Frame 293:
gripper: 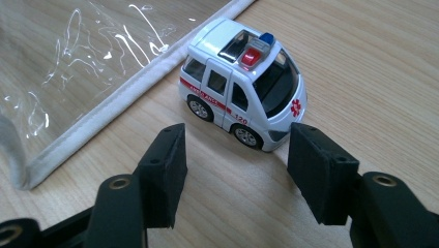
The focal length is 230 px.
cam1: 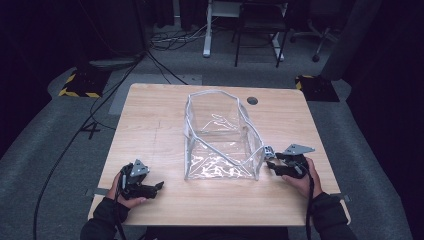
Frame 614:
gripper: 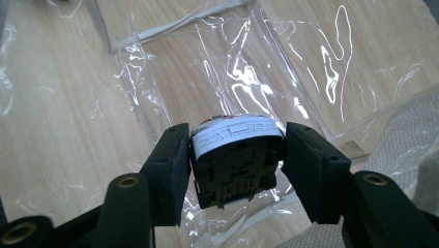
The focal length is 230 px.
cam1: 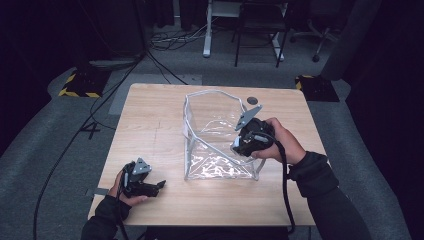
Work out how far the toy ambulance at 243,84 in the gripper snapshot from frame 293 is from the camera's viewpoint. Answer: 8.0 centimeters
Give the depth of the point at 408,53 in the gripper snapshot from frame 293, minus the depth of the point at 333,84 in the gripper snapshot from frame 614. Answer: -13.4 centimeters
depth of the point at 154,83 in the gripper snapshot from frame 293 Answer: 13.0 centimeters
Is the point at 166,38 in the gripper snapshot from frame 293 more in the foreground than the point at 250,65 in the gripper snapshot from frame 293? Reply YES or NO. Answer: NO
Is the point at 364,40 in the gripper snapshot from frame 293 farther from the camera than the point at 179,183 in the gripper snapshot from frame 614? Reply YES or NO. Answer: YES
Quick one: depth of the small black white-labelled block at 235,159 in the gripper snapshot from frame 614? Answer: 9.4 centimeters
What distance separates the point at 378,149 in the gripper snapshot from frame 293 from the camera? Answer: 11.8 centimeters
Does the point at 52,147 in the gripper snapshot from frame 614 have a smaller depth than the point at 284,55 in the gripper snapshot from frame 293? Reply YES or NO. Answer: NO
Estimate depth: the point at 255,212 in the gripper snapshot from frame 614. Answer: 24.4 centimeters
